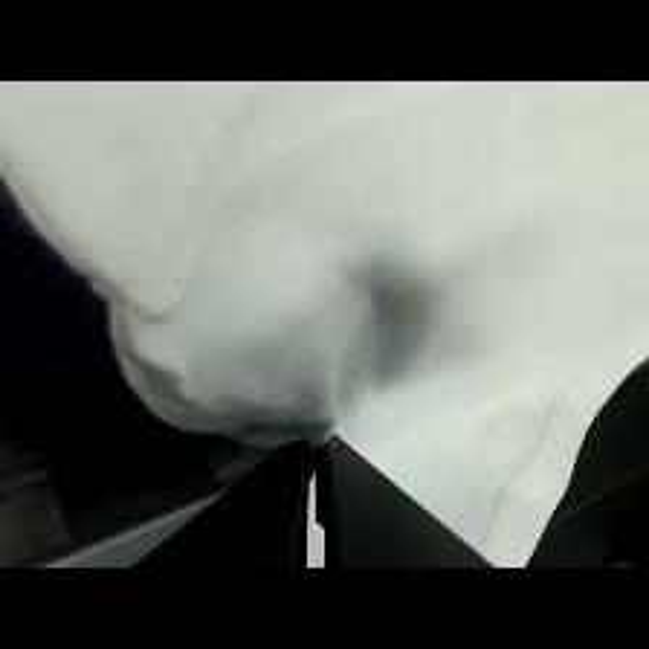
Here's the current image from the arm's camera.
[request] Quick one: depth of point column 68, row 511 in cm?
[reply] 13.9 centimetres
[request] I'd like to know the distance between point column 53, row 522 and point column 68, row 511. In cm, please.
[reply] 0.3 centimetres
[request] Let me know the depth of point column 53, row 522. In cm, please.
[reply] 13.8 centimetres
